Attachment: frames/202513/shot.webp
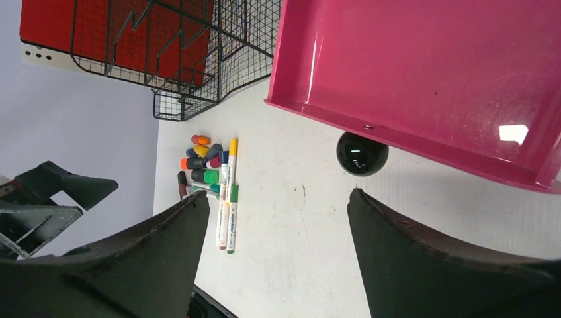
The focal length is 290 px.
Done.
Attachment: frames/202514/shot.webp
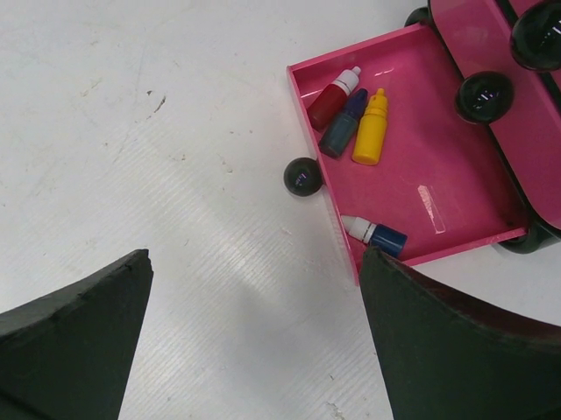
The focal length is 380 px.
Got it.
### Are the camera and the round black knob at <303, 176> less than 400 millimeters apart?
Yep

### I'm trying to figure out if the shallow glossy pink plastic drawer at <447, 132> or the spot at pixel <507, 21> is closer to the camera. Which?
spot at pixel <507, 21>

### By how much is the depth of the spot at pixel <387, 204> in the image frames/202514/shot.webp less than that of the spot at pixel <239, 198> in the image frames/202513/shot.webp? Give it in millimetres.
204

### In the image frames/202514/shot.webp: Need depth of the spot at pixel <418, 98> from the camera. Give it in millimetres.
316

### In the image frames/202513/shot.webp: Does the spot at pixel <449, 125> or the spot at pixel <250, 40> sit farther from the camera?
spot at pixel <250, 40>

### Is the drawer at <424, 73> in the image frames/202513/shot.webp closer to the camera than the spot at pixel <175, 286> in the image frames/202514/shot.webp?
Yep

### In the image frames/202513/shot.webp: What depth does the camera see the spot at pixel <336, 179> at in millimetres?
354

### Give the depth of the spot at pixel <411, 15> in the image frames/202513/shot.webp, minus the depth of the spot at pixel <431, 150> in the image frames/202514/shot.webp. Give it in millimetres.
-141

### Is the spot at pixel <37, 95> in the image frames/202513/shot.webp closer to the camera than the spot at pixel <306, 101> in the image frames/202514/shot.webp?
Nope

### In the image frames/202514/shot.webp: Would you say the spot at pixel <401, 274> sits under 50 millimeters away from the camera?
Nope

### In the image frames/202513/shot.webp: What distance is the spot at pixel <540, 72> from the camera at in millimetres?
124

